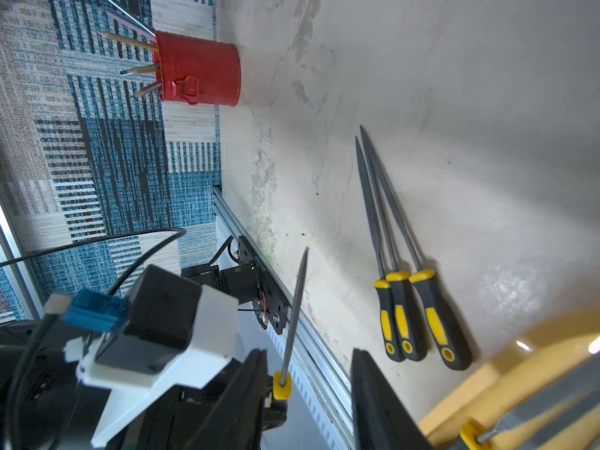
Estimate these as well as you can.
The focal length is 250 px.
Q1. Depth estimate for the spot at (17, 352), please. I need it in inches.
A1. about 5.7 inches

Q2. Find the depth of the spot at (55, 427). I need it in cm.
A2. about 13.0 centimeters

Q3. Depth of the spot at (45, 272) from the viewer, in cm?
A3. about 58.1 centimeters

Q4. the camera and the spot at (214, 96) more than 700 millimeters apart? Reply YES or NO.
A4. NO

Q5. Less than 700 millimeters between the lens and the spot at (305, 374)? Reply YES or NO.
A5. YES

